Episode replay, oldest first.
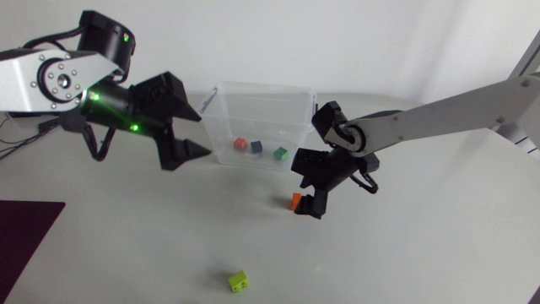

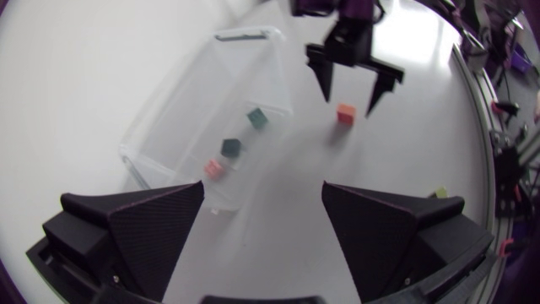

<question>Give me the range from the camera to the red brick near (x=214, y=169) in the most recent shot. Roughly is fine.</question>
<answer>~358 mm</answer>
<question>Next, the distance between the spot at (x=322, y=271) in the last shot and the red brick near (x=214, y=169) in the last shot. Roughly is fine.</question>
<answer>~264 mm</answer>
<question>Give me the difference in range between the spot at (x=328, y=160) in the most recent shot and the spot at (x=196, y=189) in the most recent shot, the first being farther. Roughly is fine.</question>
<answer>~202 mm</answer>
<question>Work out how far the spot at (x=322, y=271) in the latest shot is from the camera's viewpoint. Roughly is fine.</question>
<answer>~220 mm</answer>
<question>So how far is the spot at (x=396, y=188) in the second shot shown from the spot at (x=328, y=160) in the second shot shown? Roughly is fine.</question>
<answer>~125 mm</answer>
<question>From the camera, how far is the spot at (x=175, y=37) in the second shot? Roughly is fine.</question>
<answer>~598 mm</answer>
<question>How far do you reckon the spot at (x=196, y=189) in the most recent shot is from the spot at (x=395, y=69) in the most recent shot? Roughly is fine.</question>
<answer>~275 mm</answer>
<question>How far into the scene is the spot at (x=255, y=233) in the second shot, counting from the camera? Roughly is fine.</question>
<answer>~288 mm</answer>
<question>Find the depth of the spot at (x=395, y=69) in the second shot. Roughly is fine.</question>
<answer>~207 mm</answer>
